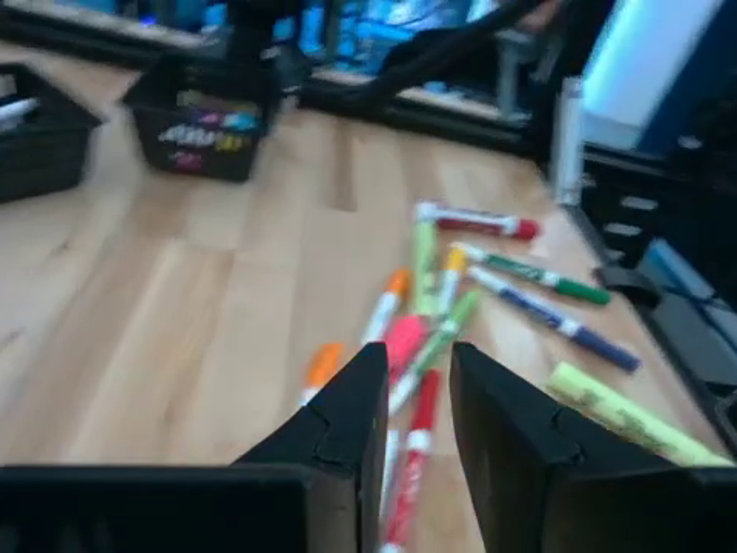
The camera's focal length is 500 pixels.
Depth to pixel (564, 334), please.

0.353 meters

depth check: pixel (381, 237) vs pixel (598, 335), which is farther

pixel (381, 237)

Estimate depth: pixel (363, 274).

0.358 meters

